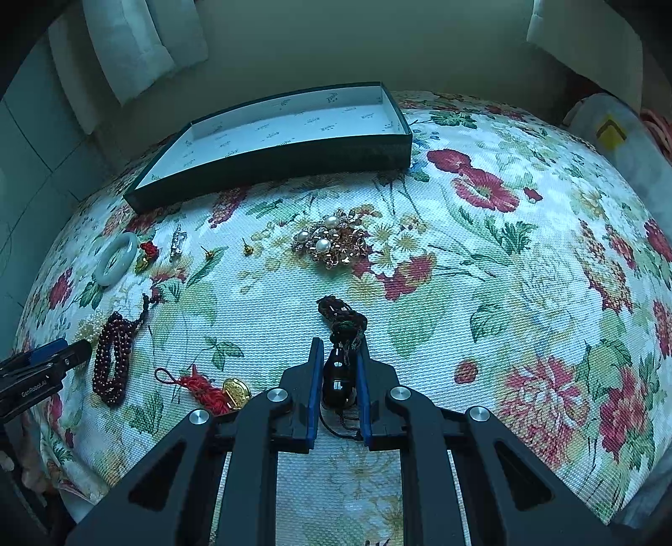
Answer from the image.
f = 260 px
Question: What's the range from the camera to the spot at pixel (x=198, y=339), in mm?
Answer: It's roughly 145mm from the lens.

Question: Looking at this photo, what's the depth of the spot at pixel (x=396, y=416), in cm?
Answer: I'd say 6.9cm.

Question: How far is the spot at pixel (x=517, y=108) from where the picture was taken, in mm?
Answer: Maybe 361mm.

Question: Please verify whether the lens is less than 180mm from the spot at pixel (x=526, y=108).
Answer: No

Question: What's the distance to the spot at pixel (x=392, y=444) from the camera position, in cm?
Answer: About 6.2cm from the camera.

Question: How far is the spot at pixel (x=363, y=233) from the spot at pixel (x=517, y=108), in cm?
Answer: About 54.5cm apart.

